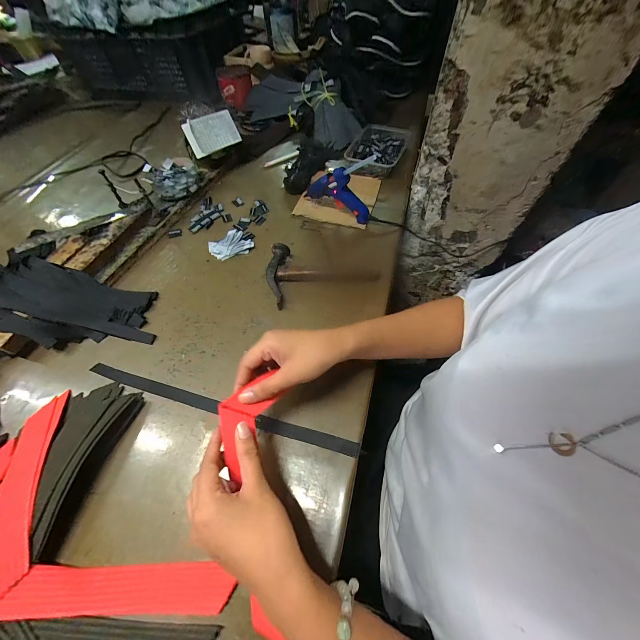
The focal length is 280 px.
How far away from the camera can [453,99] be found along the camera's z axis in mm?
408

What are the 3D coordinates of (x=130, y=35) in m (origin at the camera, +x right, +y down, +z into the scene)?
(-0.536, -0.804, 0.787)

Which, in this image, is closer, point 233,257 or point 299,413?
point 299,413

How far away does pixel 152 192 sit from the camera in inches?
22.95

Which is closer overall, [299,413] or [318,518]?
[318,518]

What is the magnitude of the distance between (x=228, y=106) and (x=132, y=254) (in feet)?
2.00

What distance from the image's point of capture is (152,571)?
0.27 meters

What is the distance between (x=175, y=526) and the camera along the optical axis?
295 mm

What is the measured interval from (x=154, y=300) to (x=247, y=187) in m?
0.33

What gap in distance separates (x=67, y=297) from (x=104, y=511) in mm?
295

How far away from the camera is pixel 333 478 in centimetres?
31.6

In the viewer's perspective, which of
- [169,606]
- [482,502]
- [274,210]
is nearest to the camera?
[482,502]

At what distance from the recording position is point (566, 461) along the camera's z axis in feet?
0.53

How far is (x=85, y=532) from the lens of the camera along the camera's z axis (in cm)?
29.5

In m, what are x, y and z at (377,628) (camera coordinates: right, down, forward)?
(0.045, 0.239, 0.216)

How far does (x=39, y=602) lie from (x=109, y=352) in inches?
10.48

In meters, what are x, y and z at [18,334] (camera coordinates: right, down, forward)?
(-0.418, 0.020, 0.386)

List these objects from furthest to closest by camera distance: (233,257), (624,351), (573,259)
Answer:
(233,257)
(573,259)
(624,351)

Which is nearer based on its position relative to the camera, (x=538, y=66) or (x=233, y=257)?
(x=538, y=66)

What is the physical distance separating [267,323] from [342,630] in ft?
1.09

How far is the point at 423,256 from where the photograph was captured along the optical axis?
2.102 feet

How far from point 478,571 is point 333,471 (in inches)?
6.64

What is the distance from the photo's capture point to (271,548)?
0.20m
